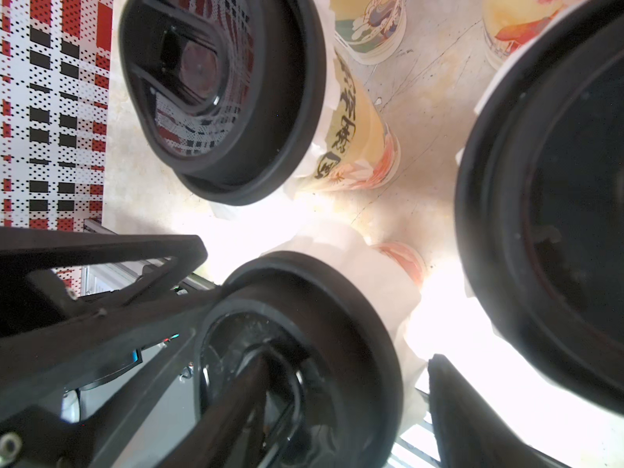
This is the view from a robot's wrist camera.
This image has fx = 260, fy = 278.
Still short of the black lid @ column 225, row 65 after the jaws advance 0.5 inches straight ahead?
Yep.
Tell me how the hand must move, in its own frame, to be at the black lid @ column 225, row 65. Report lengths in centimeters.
Left by 3.8 centimeters, then up by 9.4 centimeters, then forward by 3.0 centimeters.
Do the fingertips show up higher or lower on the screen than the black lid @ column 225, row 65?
Lower.
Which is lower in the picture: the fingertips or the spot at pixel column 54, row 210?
The fingertips.
